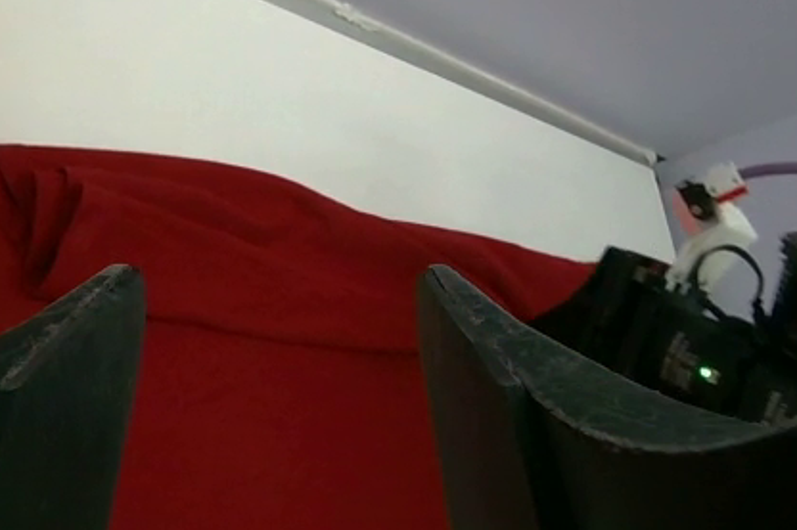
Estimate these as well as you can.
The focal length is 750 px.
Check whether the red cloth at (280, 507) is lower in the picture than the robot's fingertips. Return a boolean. True
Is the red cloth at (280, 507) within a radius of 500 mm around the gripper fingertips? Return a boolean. True
